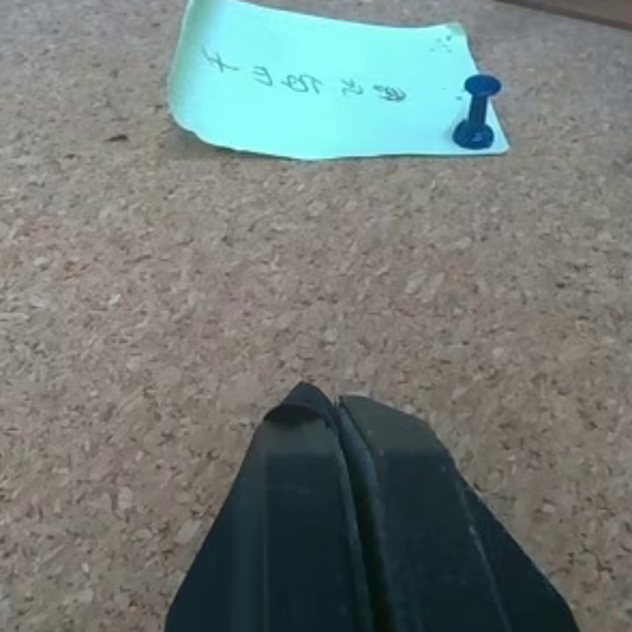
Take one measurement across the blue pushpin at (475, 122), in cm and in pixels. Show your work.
Actual size ≈ 1.6 cm
Edge pixels: (472, 149), (481, 73)
Size in pixels = sqrt((481 - 472)^2 + (149 - 73)^2) = 77 px
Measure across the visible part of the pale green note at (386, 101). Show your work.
Actual size ≈ 7.8 cm
Edge pixels: (182, 32), (507, 143)
Size in pixels = sqrt((507 - 182)^2 + (143 - 32)^2) = 343 px
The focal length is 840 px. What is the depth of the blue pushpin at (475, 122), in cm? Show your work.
Distance from the camera = focal length * actual size / size in pixels = 840 * 1.6 / 77 = 17.5 cm
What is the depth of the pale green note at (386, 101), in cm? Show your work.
Distance from the camera = focal length * actual size / size in pixels = 840 * 7.8 / 343 = 19.1 cm
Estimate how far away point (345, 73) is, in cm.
19.8
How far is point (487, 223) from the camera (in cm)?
15.9
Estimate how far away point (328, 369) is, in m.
0.133
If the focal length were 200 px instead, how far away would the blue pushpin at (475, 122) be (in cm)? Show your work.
Distance from the camera = focal length * actual size / size in pixels = 200 * 1.6 / 77 = 4.2 cm
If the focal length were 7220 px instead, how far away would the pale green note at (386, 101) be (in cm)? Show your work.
Distance from the camera = focal length * actual size / size in pixels = 7220 * 7.8 / 343 = 164.2 cm
